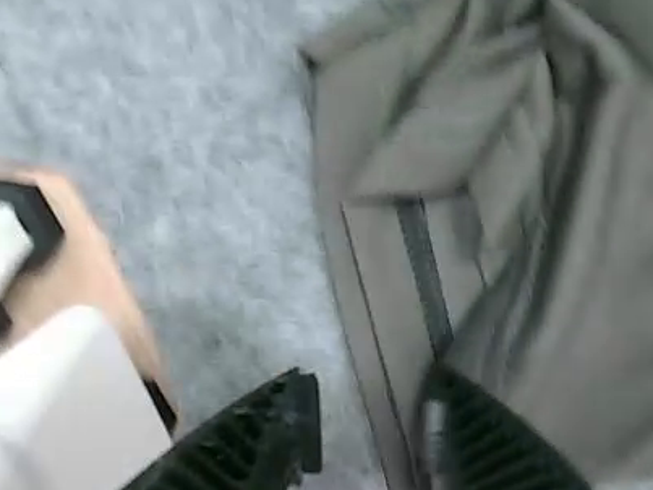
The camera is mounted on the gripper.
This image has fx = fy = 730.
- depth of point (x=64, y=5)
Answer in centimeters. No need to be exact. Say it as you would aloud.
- fifteen centimetres
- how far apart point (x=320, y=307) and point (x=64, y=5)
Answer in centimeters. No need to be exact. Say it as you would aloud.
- eight centimetres
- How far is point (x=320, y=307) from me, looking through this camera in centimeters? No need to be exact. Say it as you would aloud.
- seventeen centimetres
